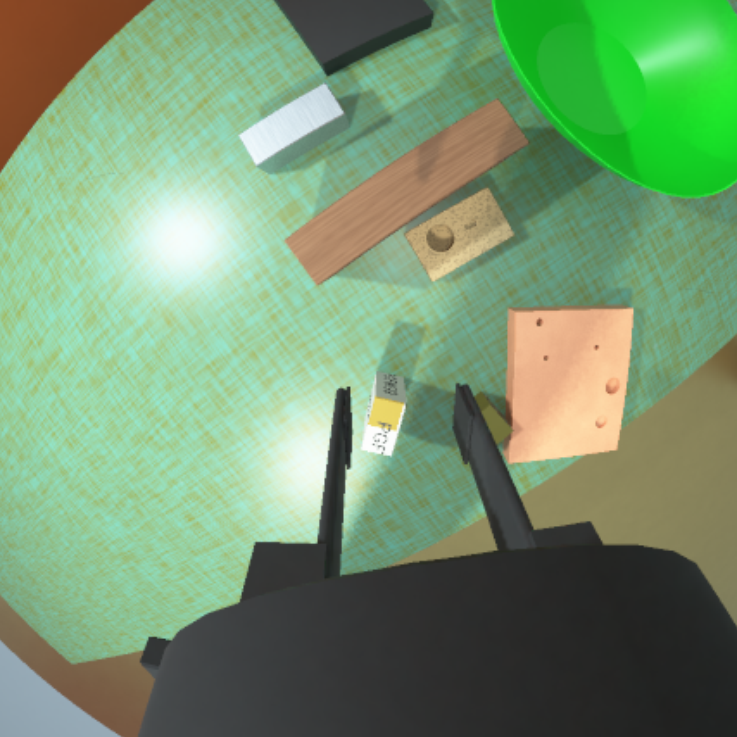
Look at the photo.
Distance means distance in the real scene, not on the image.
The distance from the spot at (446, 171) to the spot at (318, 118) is 9.3cm.
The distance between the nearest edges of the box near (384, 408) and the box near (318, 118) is 16.6cm.
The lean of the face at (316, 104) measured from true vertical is 90 degrees.
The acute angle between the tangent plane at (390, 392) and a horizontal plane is 89 degrees.
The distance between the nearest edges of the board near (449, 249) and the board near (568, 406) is 4.7cm.
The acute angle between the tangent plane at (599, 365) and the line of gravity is 90 degrees.
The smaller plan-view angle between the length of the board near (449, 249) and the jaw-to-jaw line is 30 degrees.
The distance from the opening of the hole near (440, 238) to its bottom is 1.2cm.
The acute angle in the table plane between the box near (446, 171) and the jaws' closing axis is 34 degrees.
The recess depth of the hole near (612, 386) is 0.7cm.
